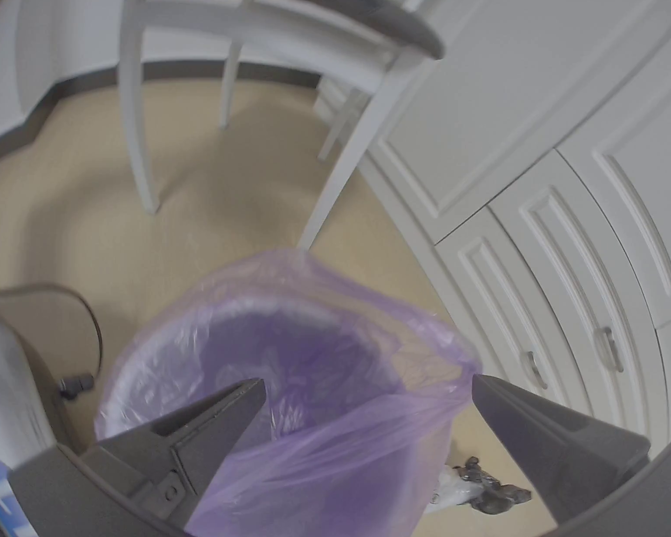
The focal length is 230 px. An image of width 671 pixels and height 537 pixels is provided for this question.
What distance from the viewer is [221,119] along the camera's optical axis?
0.57 metres

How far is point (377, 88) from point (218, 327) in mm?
275

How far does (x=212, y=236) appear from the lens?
0.43 m

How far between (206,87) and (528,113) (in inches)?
40.64

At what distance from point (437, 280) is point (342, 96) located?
70.7 cm

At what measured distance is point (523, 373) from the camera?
1.341ft

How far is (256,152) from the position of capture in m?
0.60

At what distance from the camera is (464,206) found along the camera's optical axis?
46.0cm

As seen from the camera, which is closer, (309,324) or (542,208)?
(309,324)

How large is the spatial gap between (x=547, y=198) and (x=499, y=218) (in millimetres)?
109

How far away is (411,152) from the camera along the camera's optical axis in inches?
21.16

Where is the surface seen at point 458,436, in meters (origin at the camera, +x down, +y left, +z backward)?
(0.403, -0.281, -0.412)

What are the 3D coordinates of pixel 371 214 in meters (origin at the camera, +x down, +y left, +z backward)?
(-0.159, -0.103, -0.651)

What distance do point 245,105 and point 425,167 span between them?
678 mm

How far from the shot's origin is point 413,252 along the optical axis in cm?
63.4

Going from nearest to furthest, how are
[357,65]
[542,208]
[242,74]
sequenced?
[357,65] → [542,208] → [242,74]

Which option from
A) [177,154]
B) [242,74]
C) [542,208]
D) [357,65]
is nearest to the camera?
[357,65]

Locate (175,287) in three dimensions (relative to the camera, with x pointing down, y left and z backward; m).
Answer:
(0.034, 0.285, -0.359)

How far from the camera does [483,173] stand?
39.9 centimetres

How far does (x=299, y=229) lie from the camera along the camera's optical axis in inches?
20.70

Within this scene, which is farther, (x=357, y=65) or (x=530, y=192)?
(x=530, y=192)

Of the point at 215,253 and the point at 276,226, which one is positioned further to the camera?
the point at 276,226

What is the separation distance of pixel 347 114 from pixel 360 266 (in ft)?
1.38
